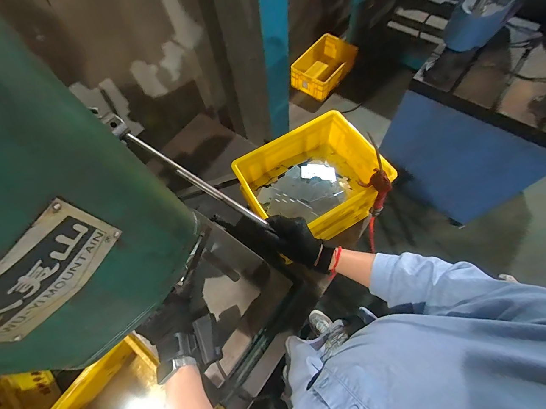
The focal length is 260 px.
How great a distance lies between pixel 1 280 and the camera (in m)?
0.120

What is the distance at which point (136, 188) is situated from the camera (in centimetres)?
17.7

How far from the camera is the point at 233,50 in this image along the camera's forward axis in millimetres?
1117

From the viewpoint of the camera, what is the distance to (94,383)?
61.8 centimetres

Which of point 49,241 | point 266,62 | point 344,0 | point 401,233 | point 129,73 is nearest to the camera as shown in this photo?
point 49,241

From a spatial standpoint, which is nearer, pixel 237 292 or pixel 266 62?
pixel 237 292

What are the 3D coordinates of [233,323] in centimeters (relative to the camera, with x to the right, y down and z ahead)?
(-7.2, 22.0, 47.5)

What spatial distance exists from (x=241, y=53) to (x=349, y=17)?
4.781 ft

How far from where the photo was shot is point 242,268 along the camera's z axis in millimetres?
513

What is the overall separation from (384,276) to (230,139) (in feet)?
2.450

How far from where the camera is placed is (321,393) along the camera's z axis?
1.003ft

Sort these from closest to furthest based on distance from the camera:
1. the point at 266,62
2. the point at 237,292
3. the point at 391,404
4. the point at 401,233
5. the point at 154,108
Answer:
the point at 391,404
the point at 237,292
the point at 266,62
the point at 154,108
the point at 401,233

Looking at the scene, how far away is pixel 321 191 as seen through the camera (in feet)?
2.315

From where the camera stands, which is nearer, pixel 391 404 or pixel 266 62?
pixel 391 404

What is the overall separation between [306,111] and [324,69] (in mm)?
398

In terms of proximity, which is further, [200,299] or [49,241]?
[200,299]

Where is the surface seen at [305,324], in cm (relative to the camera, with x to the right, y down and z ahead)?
(16.9, 62.2, 132.9)

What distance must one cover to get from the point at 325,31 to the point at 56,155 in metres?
2.510

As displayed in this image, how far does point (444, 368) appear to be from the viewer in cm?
23.9

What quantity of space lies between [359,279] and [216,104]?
4.341 feet

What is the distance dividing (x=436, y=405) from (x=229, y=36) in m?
1.259

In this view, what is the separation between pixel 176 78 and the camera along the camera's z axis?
1250 mm

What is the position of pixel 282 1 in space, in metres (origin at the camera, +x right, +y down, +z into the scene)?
(0.030, -0.659, 0.836)
